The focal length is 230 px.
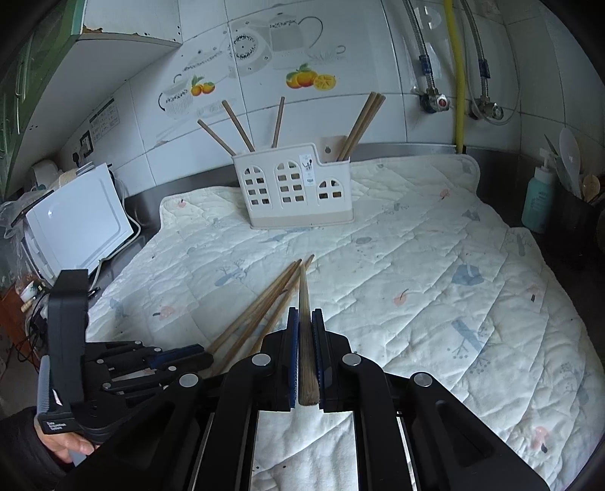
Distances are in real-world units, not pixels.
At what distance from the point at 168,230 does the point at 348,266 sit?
476 mm

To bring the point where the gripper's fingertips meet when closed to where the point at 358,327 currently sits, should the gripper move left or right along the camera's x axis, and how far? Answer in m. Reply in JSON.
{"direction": "right", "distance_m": 0.053}

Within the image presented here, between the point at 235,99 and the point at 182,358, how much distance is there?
49.3 centimetres

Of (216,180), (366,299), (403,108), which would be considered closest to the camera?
(366,299)

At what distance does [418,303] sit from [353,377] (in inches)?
7.01

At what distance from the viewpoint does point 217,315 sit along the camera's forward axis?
254 millimetres

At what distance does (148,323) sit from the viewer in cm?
25.5

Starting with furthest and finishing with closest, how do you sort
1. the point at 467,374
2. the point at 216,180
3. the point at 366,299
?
the point at 216,180 > the point at 366,299 > the point at 467,374

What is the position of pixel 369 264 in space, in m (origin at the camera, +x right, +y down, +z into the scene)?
(0.085, 0.010, 0.283)

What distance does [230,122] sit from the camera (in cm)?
44.0

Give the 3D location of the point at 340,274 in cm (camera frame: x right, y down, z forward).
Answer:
(4.7, 2.1, 27.8)

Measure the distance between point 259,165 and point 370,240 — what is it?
210 millimetres

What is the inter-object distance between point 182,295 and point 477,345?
35.6cm

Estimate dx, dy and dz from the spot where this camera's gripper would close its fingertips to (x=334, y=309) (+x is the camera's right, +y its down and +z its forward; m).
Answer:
(0.032, 0.018, 0.105)

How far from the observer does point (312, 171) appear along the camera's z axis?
344 mm

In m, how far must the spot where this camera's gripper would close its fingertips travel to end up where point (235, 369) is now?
0.062

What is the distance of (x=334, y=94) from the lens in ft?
1.248

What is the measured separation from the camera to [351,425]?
133mm

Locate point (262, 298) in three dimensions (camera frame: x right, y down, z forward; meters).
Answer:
(-0.045, 0.048, 0.266)

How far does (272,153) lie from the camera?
0.335 meters

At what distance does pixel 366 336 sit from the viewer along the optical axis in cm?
19.7

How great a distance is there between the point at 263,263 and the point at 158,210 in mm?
477

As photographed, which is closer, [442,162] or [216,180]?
[442,162]

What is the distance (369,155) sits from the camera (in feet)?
1.396

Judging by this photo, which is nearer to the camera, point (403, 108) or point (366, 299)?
point (366, 299)

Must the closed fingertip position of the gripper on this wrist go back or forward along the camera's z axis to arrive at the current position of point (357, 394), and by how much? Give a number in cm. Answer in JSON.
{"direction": "back", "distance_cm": 6.6}

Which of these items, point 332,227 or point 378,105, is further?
point 332,227
